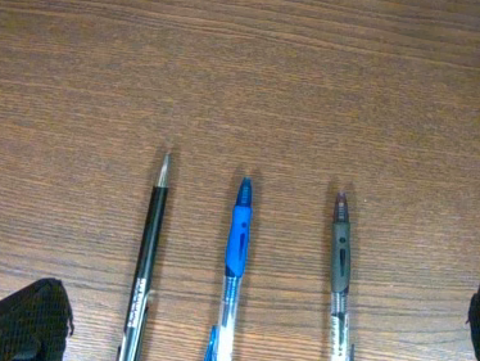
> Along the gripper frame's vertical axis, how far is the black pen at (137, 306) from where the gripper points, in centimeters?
11.4 cm down
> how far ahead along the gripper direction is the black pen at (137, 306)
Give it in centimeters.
10.6 cm
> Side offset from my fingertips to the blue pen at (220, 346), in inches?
1.3 in left
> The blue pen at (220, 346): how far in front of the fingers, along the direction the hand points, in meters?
0.097 m
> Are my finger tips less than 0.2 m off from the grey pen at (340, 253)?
yes
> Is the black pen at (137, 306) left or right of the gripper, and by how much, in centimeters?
8.1 cm left
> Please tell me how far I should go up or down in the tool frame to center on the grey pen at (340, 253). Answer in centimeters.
8.9 cm down
